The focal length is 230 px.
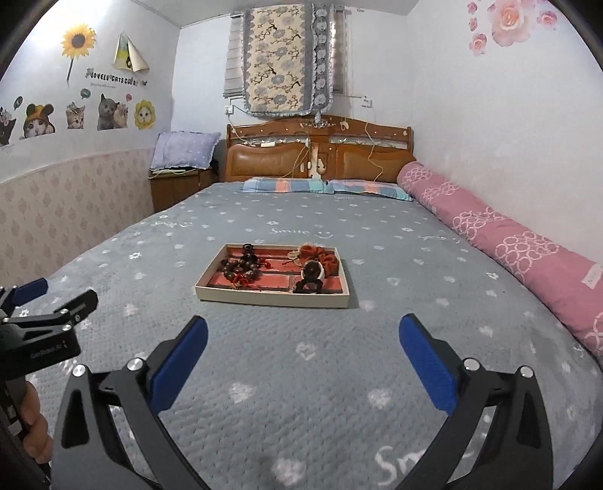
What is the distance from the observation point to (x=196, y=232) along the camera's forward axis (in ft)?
2.818

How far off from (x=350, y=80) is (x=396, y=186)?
115.5 centimetres

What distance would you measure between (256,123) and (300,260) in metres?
1.913

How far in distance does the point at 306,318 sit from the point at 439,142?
173.9cm

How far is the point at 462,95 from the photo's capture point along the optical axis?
3.286 ft

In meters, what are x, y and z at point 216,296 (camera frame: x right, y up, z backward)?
(-0.184, -0.105, -0.467)

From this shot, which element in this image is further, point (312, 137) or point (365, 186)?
point (312, 137)

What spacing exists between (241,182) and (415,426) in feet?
6.566

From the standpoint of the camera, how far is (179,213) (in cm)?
109.9

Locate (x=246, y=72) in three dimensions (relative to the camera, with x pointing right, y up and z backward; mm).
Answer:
(-535, 1664, -1708)

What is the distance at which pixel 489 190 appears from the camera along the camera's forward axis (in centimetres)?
92.3

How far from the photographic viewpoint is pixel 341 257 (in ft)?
2.300

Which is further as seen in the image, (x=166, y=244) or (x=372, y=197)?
(x=372, y=197)

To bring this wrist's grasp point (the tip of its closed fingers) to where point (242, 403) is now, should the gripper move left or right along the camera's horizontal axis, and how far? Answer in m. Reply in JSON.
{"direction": "left", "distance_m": 0.084}

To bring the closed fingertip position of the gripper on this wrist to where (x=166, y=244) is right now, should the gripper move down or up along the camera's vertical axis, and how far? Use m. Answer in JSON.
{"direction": "up", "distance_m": 0.049}

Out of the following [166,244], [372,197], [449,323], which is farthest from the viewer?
[372,197]

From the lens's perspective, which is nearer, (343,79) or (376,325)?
(376,325)

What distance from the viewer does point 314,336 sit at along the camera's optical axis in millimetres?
397

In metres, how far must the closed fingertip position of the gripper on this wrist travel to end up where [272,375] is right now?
0.247

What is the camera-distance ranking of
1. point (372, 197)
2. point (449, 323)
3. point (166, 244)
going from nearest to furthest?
point (449, 323) → point (166, 244) → point (372, 197)

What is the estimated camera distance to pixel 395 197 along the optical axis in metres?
1.598

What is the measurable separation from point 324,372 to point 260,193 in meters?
1.470

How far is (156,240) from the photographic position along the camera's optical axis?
0.767m

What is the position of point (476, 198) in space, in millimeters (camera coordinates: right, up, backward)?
(983, 280, -1023)

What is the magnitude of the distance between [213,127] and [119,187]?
3.657 feet

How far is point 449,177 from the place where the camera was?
4.440 ft

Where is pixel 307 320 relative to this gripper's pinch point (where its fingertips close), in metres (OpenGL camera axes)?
(0.009, -0.106, -0.306)
